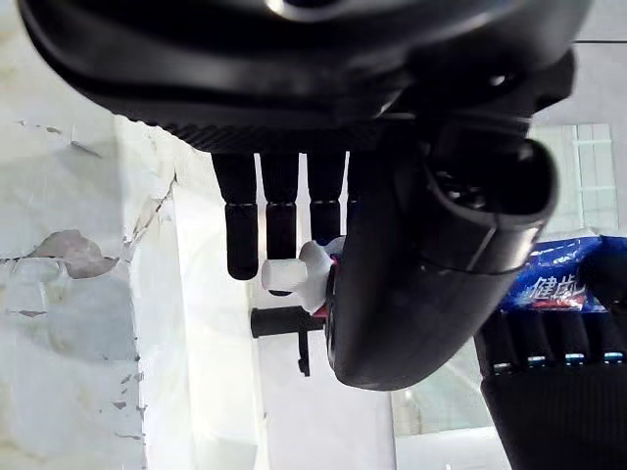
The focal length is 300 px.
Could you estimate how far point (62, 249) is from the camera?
195 millimetres

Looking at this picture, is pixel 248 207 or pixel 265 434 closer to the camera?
pixel 248 207

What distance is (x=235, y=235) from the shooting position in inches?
5.90

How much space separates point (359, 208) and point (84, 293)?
0.711 feet

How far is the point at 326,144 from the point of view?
7.5cm

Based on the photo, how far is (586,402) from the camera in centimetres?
15.3

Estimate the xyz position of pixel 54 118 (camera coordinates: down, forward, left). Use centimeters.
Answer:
(-8.5, 19.9, 18.4)

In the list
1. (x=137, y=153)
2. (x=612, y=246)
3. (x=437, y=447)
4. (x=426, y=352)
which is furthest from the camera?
(x=437, y=447)

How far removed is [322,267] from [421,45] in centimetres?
10.7

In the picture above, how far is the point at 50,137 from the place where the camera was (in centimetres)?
19.8

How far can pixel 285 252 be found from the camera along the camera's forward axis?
0.527 feet

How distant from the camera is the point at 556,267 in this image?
0.510 ft

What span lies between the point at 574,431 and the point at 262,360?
0.640 meters

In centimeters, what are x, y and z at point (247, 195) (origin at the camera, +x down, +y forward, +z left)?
(-2.3, 13.9, 3.7)

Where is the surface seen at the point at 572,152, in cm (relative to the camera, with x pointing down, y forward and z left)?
(-24.5, 78.2, -64.6)

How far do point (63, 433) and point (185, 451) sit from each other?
0.086 meters

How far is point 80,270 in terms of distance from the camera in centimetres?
19.5

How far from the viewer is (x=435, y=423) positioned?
0.716 m

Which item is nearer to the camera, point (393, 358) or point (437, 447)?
point (393, 358)

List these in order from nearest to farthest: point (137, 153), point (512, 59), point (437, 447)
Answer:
point (512, 59)
point (137, 153)
point (437, 447)

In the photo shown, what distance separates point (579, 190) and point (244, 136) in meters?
0.993

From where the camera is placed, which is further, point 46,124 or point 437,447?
point 437,447

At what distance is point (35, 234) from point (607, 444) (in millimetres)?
340
